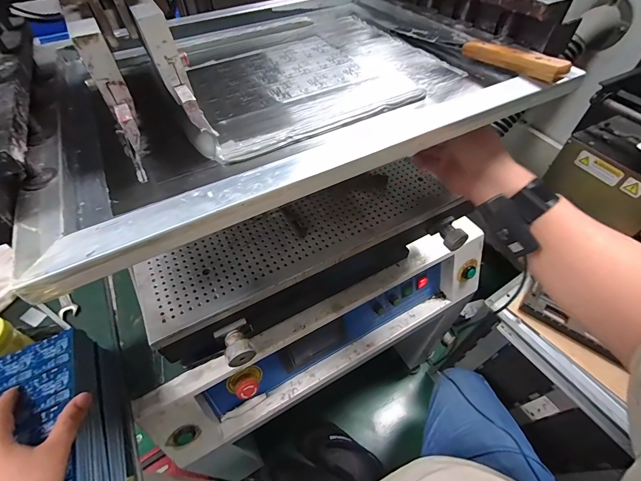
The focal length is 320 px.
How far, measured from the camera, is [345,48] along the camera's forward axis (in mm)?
426

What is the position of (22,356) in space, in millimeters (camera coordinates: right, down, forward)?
(-383, 149, 407)

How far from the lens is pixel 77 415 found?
35.7 cm

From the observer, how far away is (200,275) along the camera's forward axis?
39.3 cm

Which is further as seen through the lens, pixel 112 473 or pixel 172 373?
pixel 172 373

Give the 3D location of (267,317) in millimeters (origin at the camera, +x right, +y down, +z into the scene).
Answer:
(-88, 125, 525)

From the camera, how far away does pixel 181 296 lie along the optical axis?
374 millimetres

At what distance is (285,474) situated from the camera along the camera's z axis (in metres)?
0.983

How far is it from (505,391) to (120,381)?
91.1 cm

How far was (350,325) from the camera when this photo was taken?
0.664m

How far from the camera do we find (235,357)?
370 mm

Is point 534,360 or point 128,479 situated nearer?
point 128,479

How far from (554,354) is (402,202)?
1.665ft

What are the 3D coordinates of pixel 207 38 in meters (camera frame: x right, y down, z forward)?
(-0.159, -0.282, 0.435)

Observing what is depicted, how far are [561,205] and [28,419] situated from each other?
0.641 meters

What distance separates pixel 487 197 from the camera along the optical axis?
15.25 inches

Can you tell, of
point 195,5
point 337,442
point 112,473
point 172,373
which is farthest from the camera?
point 337,442

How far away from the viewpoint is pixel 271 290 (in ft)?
1.258

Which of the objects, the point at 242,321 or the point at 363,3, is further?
the point at 363,3

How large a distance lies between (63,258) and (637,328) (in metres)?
0.492

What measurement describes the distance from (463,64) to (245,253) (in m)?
0.355

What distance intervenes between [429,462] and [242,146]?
0.472 metres

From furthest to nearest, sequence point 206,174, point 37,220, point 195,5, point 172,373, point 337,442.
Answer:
1. point 337,442
2. point 195,5
3. point 172,373
4. point 206,174
5. point 37,220
